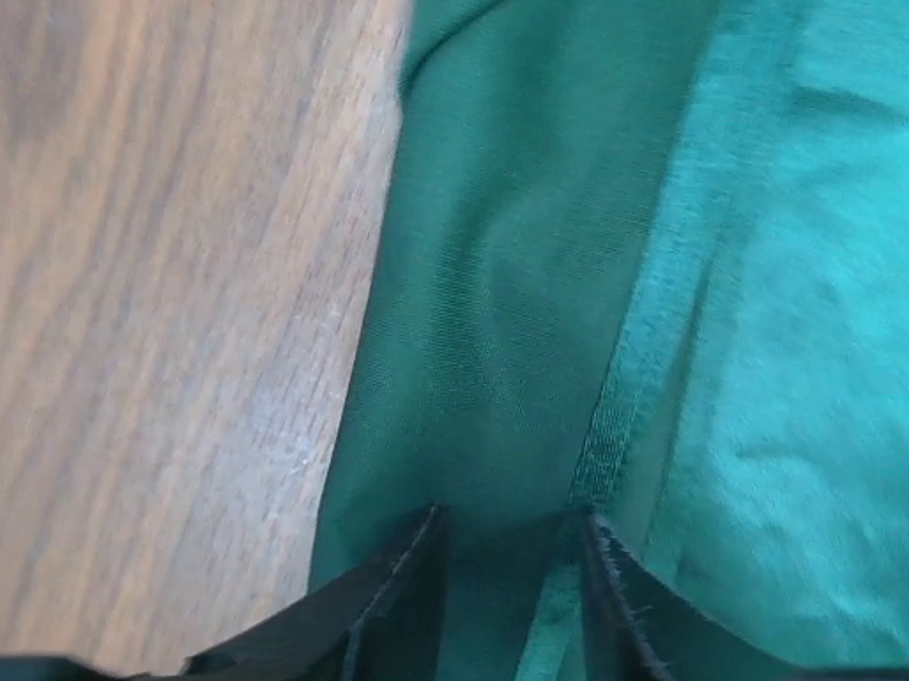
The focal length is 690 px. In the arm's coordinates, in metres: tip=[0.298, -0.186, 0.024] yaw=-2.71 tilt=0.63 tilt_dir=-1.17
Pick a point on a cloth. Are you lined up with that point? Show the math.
Cloth: pixel (738, 276)
Going straight down, the gripper lands at: (512, 524)
Offset right in the picture: about 0.049 m
Offset up in the picture: about 0.053 m
Picture right, in the arm's axes = (cos(yaw), sin(yaw)) = (cos(-2.71), sin(-2.71)) = (-0.908, -0.418)
Picture up, in the arm's axes = (-sin(yaw), cos(yaw)) = (0.418, -0.908)
Move = offset right * picture right + offset up * picture up = 0.049 * (-0.908, -0.418) + 0.053 * (0.418, -0.908) = (-0.022, -0.069) m
Target = tip + move = (0.298, -0.186) + (-0.022, -0.069) = (0.276, -0.255) m
Distance to move = sqrt((-0.022)^2 + (-0.069)^2) = 0.072 m
Lined up (within 0.02 m)? 0.072 >= 0.02, so no
